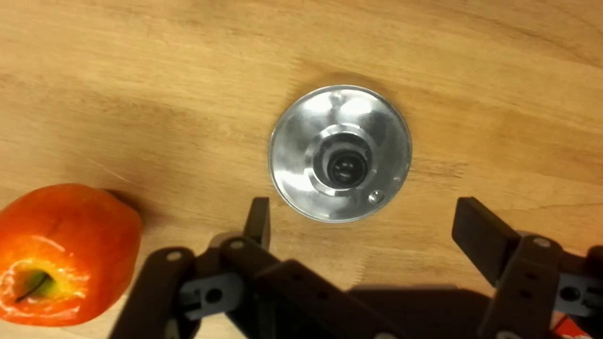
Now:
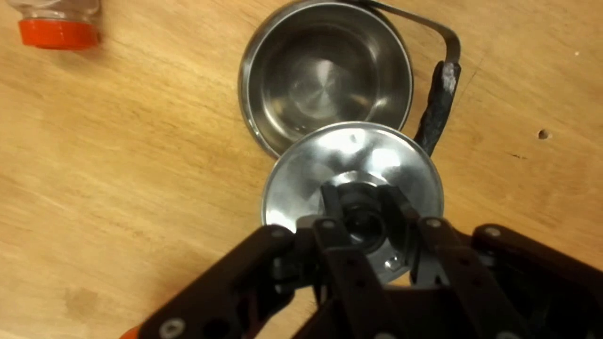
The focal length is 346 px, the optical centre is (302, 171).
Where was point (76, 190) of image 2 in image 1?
out of view
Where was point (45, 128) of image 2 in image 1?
out of view
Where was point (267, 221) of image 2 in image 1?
moved
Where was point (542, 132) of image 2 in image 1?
out of view
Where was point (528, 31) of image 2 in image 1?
out of view
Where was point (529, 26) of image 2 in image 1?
out of view
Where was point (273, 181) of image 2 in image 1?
moved
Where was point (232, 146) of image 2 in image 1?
out of view
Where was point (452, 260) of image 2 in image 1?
on the gripper
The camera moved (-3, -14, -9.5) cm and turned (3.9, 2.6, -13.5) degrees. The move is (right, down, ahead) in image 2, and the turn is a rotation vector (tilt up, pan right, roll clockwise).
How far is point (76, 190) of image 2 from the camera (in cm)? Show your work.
In image 1: out of view, so can't triangulate
Estimated depth: about 29.6 cm
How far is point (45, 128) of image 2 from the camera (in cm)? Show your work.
In image 1: out of view, so can't triangulate
Estimated depth: about 28.0 cm
